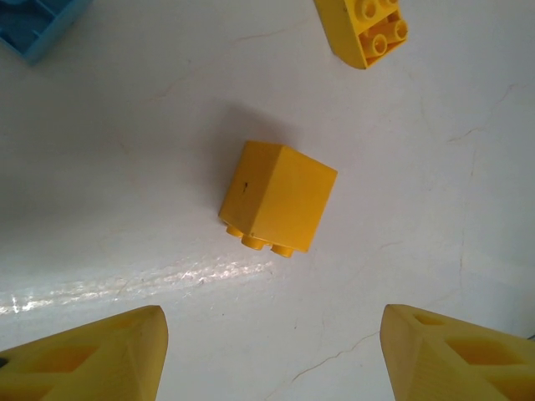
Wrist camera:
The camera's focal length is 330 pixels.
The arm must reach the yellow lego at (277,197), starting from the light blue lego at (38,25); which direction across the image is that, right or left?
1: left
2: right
2
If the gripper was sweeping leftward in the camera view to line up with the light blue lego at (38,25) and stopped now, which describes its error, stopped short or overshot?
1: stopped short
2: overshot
1
